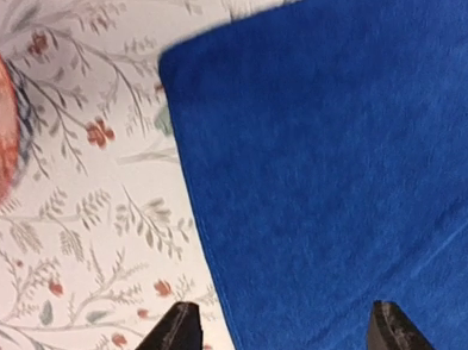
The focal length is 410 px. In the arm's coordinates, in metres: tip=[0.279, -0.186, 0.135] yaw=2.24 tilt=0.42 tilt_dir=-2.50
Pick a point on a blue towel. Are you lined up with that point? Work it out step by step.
Blue towel: at (436, 139)
Going straight down, the gripper lands at: (281, 200)
Gap right in the picture ≈ 0.092 m
Gap up in the picture ≈ 0.034 m
Picture right, in the arm's axes = (cos(yaw), sin(yaw)) = (cos(2.24), sin(2.24)) = (-0.620, 0.784)
Picture up, in the arm's axes = (-sin(yaw), cos(yaw)) = (-0.784, -0.620)
Move = gap right × picture right + gap up × picture up = 0.092 × (-0.620, 0.784) + 0.034 × (-0.784, -0.620) = (-0.084, 0.051) m
New position = tip + move = (0.279, -0.186) + (-0.084, 0.051) = (0.195, -0.135) m
Length of the move = √((-0.084)² + 0.051²) = 0.098 m
Lined up (within 0.02 m)? 0.098 ≥ 0.02, so no
